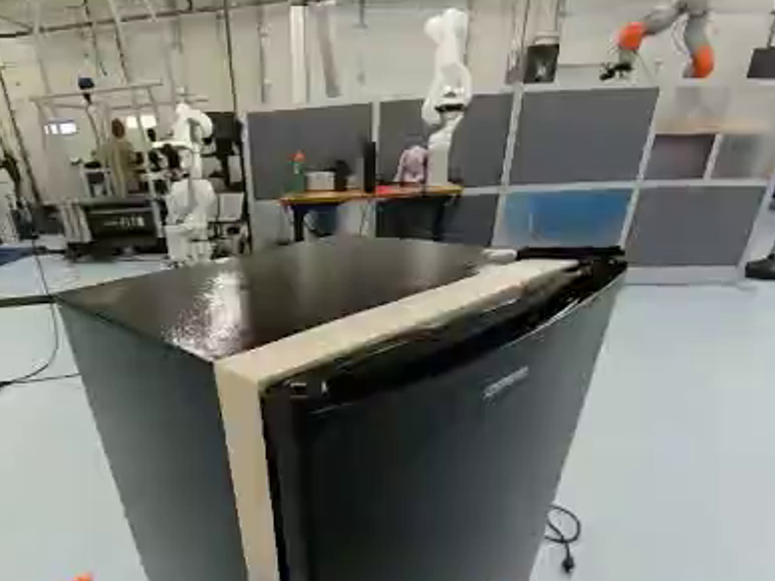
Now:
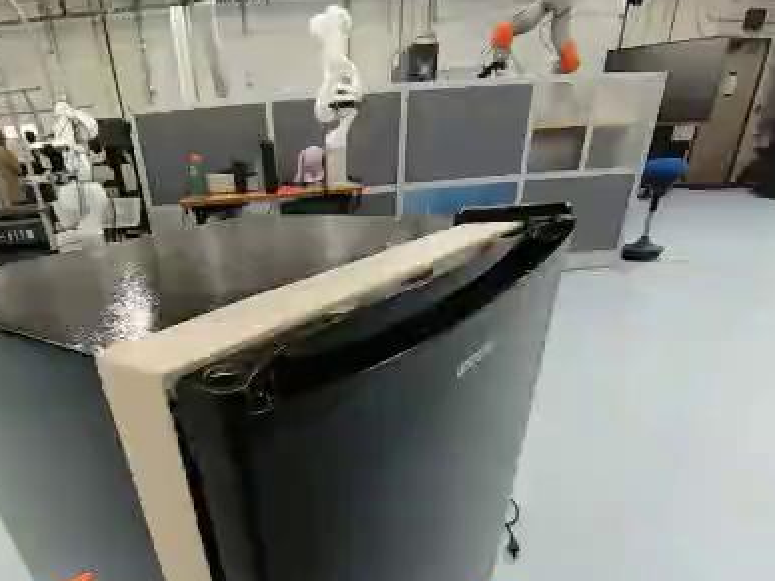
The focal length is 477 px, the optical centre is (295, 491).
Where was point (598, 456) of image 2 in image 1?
[677, 484]
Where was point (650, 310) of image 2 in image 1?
[766, 335]
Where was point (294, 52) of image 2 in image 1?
[410, 45]
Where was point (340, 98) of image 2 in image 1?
[448, 102]
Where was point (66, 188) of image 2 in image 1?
[179, 185]
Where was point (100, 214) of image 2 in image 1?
[207, 209]
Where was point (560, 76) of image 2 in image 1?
[690, 81]
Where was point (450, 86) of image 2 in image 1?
[568, 89]
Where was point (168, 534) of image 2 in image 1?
[247, 493]
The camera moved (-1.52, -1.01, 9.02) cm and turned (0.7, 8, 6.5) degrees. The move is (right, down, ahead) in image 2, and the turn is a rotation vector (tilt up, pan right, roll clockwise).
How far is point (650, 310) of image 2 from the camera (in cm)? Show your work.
Same point in image 1: (766, 335)
Lens distortion: too large to triangulate
Depth by eye ≈ 276.9 cm
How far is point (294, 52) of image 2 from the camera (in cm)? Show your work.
Same point in image 1: (410, 45)
Lens distortion: too large to triangulate
Depth by eye ≈ 620.8 cm
